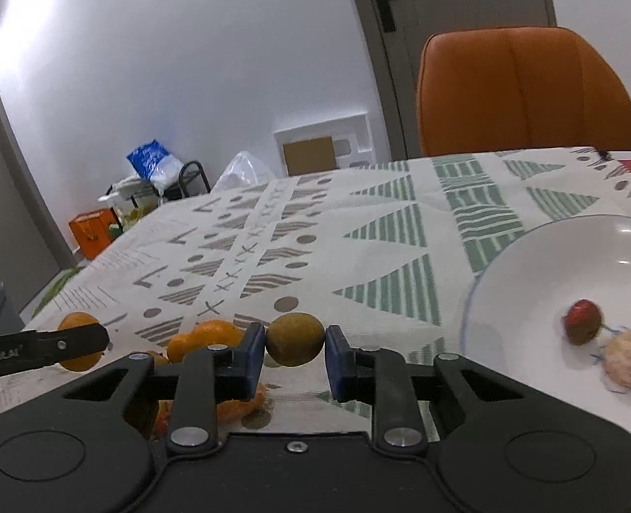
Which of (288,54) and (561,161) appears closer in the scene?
(561,161)

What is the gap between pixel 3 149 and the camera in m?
1.76

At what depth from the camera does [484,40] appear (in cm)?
55.6

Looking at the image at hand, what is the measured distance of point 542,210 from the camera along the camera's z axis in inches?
10.93

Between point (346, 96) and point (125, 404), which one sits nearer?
point (125, 404)

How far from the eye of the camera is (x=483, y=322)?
16.7 cm

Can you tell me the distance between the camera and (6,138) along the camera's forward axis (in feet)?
5.64

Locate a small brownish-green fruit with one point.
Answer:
[295,339]

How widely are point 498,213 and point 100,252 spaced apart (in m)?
2.56

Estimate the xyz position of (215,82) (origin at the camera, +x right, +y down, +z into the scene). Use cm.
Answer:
(-48.0, -84.7, 157.7)

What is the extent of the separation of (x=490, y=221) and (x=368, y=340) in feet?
0.51

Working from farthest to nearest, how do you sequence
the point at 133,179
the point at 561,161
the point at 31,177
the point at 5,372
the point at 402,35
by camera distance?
the point at 31,177 > the point at 133,179 > the point at 402,35 > the point at 561,161 > the point at 5,372

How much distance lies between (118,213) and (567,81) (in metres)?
2.13

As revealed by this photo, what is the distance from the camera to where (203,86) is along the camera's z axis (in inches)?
63.05

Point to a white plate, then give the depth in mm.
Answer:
[530,274], 191 mm

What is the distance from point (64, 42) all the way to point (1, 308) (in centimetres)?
161.7

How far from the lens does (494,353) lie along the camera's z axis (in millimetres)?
157

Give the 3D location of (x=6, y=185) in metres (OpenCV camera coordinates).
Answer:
(-2.189, -0.487, 1.848)

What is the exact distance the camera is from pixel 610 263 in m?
0.18

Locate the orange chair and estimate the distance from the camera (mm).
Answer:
(525, 88), 564 mm
